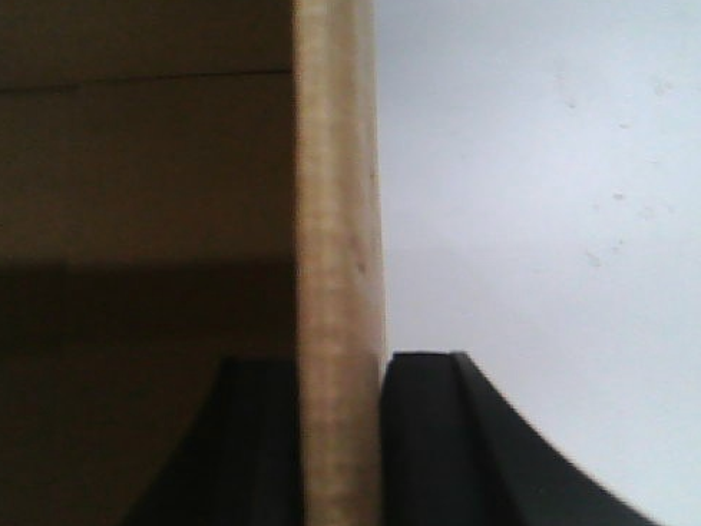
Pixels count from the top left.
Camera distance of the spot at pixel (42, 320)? Roughly 32.7 centimeters
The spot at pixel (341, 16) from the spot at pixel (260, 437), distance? Roughly 5.8 centimeters
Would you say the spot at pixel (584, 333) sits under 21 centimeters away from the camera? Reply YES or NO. NO
